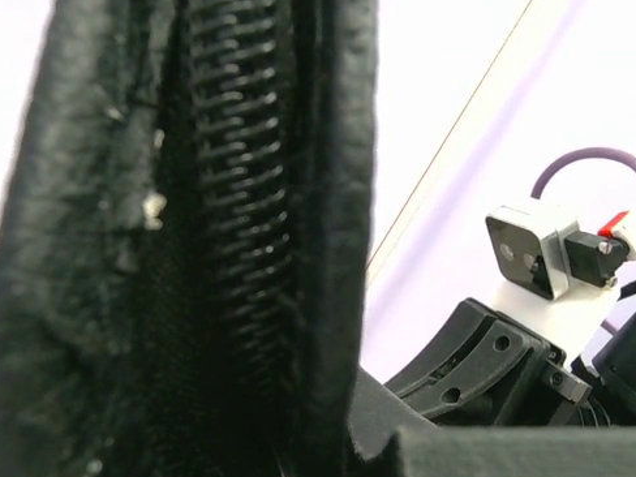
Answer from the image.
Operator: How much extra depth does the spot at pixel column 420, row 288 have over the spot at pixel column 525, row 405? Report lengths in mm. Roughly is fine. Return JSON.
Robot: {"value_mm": 602}
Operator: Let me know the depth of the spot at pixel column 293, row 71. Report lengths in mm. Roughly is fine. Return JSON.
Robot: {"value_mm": 66}
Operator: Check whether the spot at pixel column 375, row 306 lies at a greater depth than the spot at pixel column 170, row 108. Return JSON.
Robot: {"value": true}
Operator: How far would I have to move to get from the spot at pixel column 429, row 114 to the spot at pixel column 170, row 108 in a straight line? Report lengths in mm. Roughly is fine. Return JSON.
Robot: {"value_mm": 754}
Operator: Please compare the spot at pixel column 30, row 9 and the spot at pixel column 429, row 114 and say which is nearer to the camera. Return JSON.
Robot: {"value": "spot at pixel column 30, row 9"}
